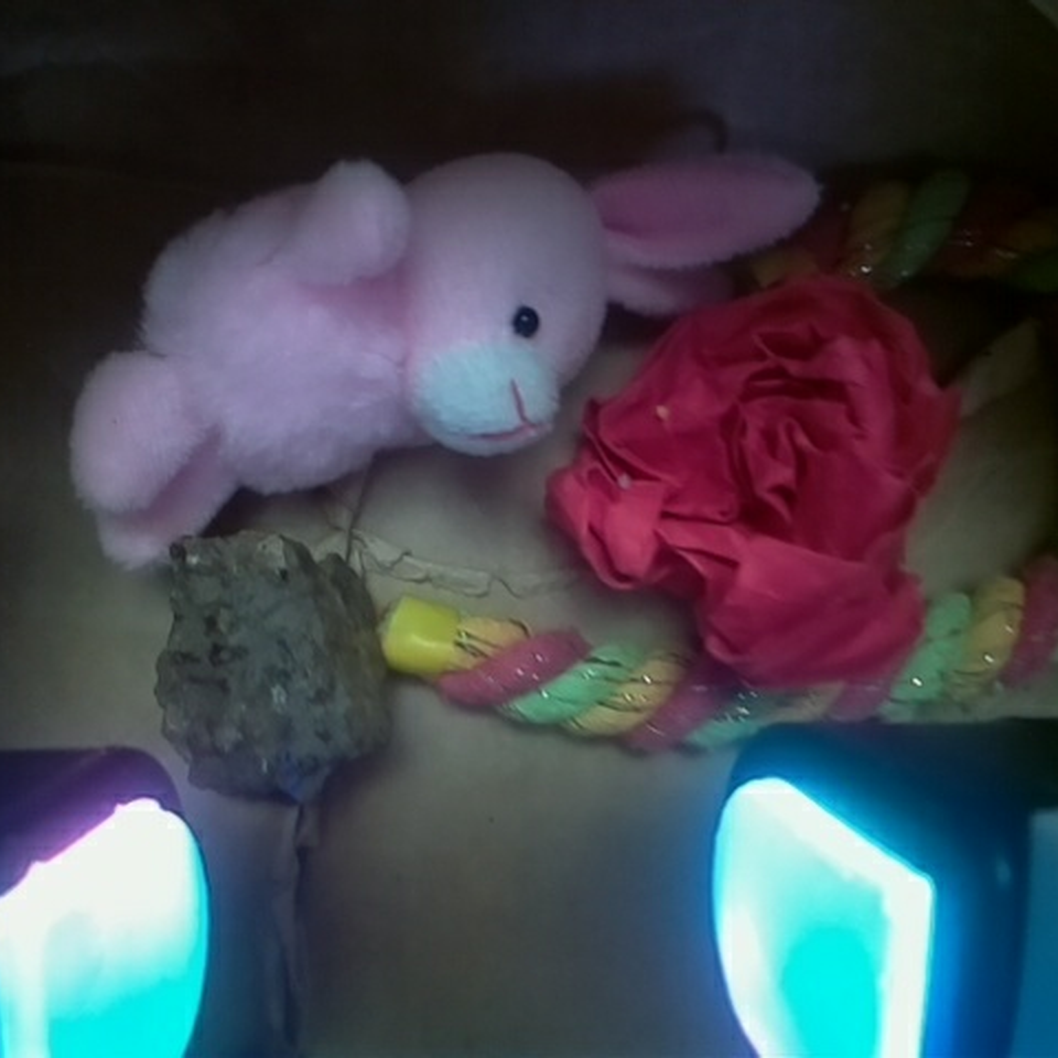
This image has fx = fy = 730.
Ranking the objects by how close they appear to the image's bottom edge, closest first, does the pink plush bunny rank above the rock?
Answer:
no
If a bug swapped left and right in a detector, which object would it wrongly call the left one, the pink plush bunny or the red fabric rose at pixel (765, 486)?
Answer:
the red fabric rose
If the photo is rotated 180 degrees, on which side of the pink plush bunny does the red fabric rose at pixel (765, 486) appear, left or right?
Answer:
left
